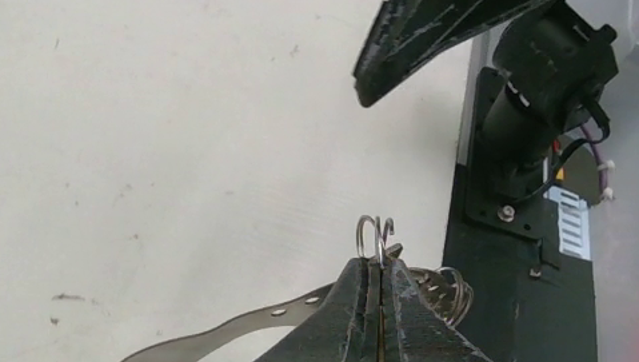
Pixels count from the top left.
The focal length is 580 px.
Looking at this photo, what's the depth of point <571, 322>? (in centimetres)
42.3 centimeters from the camera.
Is point <287, 27> less than 82 centimeters out from the lens? Return a boolean.
true
distance from point <582, 35> to point <287, 27>? (in centimetres)
It's about 27.2 centimeters.
Next: point <198, 99> or point <582, 35>, which is closer to the camera?
The nearer one is point <582, 35>.
What's the range from the camera to point <267, 325>? (in centimetres)
Roughly 38.2 centimeters from the viewpoint.
What's the depth to point <256, 323>? (in centimetres)
About 38.2 centimeters.
Range to point <583, 315>? (in centimetres)
About 42.9 centimeters from the camera.
